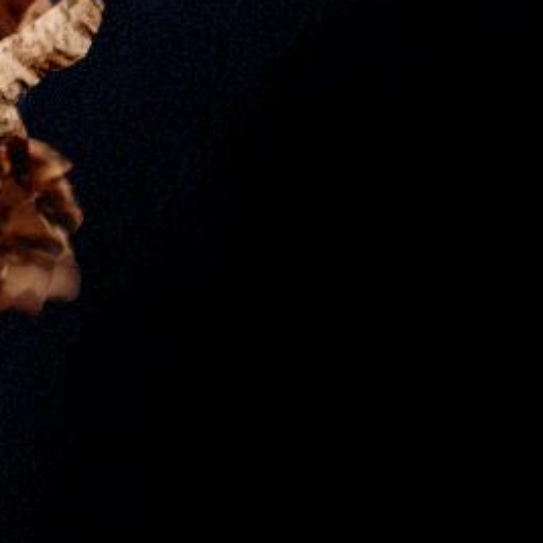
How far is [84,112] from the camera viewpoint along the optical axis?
43.8 ft

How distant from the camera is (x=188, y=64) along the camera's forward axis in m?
12.2

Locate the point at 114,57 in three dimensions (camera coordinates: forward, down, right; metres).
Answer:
(13.61, -4.77, -3.50)

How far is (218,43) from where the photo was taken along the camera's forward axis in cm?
1201

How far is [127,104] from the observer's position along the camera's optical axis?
12734 mm

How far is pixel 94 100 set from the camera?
13.4 meters

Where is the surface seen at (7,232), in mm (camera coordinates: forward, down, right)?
(13044, -842, -5454)

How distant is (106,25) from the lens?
14297 mm

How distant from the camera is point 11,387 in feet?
37.0

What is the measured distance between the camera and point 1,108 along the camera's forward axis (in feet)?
48.0

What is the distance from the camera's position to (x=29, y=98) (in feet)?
48.1

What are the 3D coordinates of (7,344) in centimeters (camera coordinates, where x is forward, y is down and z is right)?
(1174, 122, -475)
